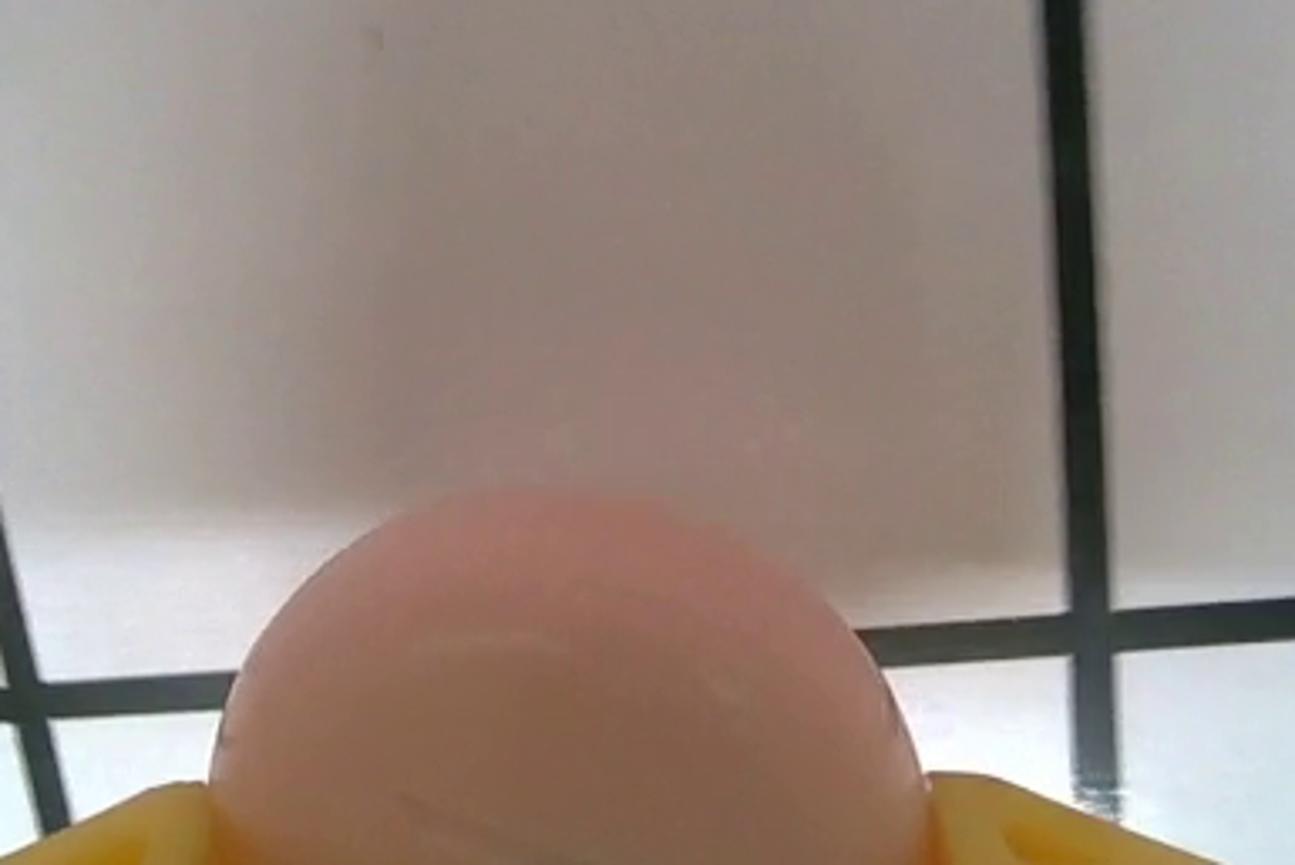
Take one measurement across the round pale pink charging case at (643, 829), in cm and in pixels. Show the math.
Actual size ~ 4.6 cm
Edges: (220, 829), (926, 829)
Size in pixels = 926 - 220 = 706 px
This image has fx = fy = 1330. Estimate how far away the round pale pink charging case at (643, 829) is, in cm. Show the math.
Depth = focal length * actual size / size in pixels = 1330 * 4.6 / 706 = 8.7 cm
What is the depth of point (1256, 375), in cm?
10.8
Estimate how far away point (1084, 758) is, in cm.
11.8
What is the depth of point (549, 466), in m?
0.12
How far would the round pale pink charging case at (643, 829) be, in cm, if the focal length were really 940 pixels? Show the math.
Depth = focal length * actual size / size in pixels = 940 * 4.6 / 706 = 6.1 cm
